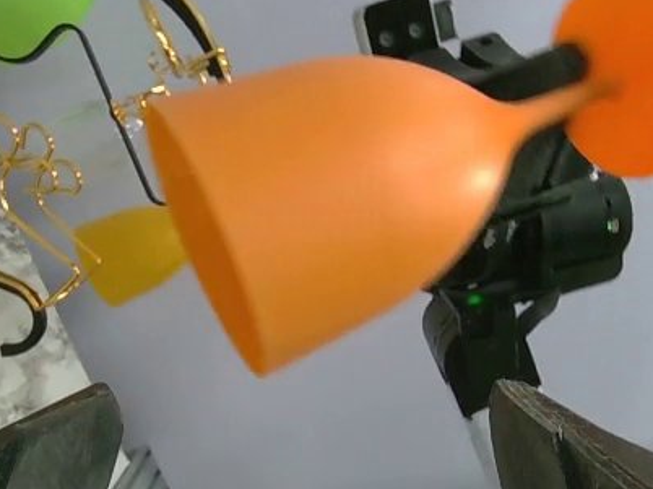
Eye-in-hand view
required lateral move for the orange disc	right
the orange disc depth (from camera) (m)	0.213
